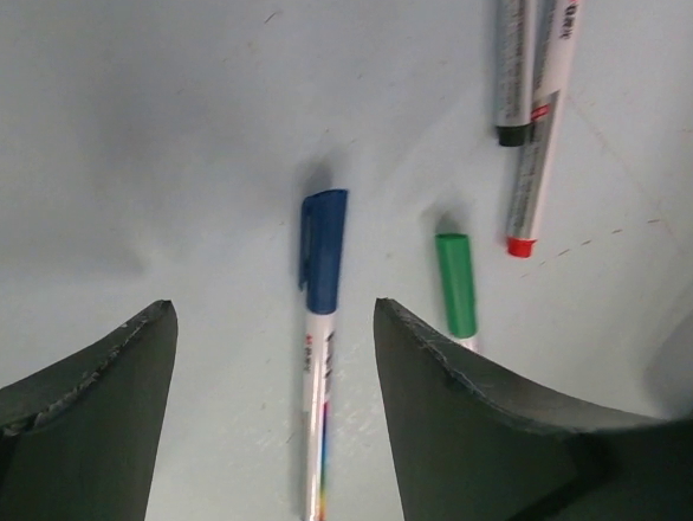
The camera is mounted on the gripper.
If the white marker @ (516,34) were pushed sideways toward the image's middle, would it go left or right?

Left.

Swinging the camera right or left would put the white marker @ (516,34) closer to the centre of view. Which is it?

Right.

